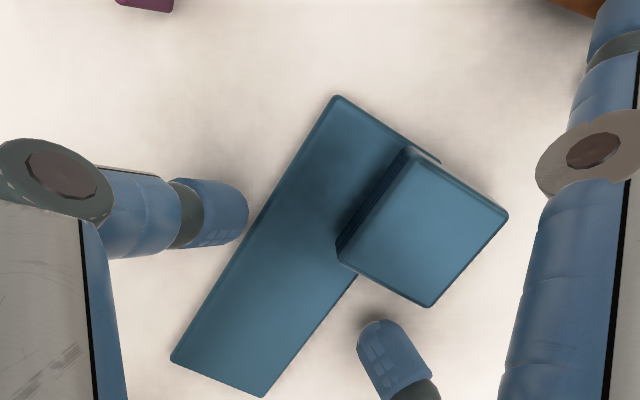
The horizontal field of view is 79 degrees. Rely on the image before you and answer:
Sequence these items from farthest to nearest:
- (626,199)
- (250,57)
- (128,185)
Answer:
1. (250,57)
2. (128,185)
3. (626,199)

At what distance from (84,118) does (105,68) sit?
19mm

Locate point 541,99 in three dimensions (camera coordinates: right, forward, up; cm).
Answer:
(7.5, 13.3, 3.4)

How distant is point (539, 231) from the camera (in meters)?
0.068

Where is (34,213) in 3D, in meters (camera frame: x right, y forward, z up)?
(-0.046, 0.063, -0.002)

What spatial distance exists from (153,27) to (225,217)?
62 mm

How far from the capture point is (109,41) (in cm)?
12.0

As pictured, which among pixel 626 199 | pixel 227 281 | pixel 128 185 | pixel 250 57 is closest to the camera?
pixel 626 199

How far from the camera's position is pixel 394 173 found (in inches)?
4.98

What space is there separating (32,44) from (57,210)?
84 millimetres

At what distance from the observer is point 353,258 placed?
0.436 ft

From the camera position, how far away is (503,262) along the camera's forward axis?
157 millimetres

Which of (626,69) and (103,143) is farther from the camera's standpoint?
(103,143)

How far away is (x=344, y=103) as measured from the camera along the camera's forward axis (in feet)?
0.413

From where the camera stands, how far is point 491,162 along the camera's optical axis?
5.54 inches

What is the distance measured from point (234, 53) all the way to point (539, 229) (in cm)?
9.9

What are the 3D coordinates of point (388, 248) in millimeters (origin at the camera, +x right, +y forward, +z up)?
(23, 132, -16)

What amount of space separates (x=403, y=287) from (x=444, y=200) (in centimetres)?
3.5

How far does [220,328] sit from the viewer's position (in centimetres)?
15.8

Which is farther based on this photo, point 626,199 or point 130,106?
point 130,106

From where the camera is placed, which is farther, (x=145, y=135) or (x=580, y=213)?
(x=145, y=135)

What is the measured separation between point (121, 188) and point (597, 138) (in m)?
0.094

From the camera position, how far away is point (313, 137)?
0.130 m
